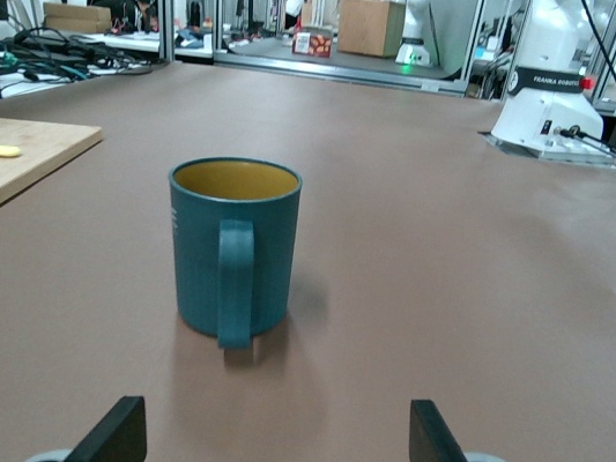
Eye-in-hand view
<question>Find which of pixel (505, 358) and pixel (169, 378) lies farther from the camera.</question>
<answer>pixel (505, 358)</answer>
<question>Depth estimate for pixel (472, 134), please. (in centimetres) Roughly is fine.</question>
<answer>97</answer>
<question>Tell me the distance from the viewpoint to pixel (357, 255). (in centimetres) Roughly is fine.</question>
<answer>40</answer>
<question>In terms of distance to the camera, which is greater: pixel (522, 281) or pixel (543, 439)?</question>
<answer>pixel (522, 281)</answer>
